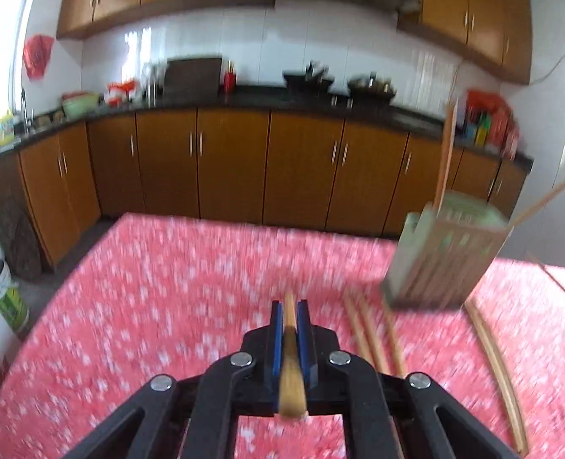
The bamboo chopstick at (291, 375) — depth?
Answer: 76 mm
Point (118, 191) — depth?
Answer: 1420 mm
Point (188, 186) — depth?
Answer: 1421 mm
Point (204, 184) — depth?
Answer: 1419 mm
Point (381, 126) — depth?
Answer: 1246 mm
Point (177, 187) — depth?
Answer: 1424 mm
